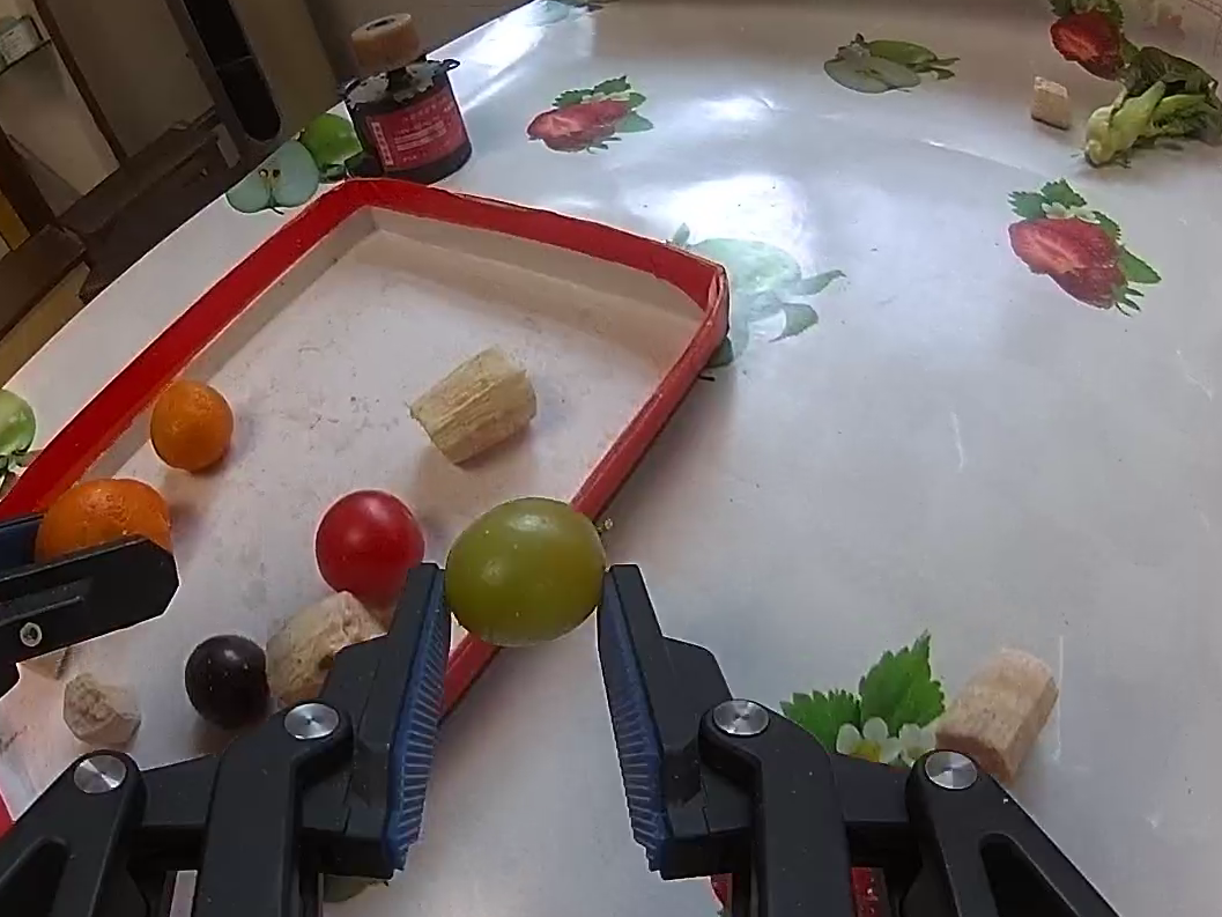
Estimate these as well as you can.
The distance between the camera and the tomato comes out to 19.4cm.
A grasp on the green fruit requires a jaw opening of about 2.7cm.
